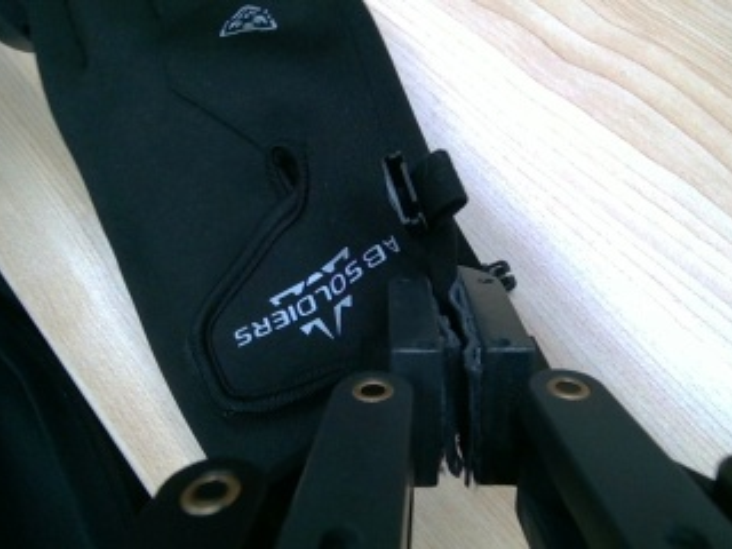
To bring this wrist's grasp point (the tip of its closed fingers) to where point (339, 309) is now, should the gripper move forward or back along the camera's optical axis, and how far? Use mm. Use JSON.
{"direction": "forward", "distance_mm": 18}

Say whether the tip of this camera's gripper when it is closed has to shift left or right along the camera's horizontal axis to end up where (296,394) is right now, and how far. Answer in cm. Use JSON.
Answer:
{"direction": "left", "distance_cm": 3.4}

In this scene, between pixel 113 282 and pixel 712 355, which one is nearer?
pixel 712 355

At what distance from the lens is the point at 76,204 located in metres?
0.209

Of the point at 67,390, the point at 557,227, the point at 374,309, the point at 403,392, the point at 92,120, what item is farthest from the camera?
the point at 67,390

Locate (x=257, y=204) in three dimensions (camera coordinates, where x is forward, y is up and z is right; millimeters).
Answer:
(139, 19, -30)

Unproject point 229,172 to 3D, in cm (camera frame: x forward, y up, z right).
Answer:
(14.2, 2.8, -3.8)

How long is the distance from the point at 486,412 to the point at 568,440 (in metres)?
0.019

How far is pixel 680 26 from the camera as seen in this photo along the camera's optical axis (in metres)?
0.199

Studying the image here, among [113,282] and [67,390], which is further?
[67,390]

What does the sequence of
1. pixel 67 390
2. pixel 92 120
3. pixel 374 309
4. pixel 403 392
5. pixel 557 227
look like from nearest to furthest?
pixel 403 392
pixel 374 309
pixel 92 120
pixel 557 227
pixel 67 390

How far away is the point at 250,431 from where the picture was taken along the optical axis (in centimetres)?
12.9

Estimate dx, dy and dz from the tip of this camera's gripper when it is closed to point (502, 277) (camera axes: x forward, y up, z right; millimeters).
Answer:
(63, 7, 32)

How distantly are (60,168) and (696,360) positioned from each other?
25.7 centimetres

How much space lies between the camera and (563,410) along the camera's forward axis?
65mm

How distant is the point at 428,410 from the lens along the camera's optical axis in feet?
0.251

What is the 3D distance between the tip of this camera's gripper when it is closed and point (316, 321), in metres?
0.034

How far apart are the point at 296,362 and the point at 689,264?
0.144 metres

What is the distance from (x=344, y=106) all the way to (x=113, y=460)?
0.171 m

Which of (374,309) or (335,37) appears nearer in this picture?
(374,309)

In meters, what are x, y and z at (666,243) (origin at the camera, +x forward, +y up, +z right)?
(0.174, 0.011, 0.110)

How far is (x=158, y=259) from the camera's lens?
5.50 inches

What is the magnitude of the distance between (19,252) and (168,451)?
0.340 feet

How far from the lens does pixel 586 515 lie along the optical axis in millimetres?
52

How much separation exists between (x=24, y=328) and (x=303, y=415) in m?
0.179

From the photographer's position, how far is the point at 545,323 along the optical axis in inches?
6.76

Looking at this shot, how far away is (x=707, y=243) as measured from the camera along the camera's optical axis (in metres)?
0.173
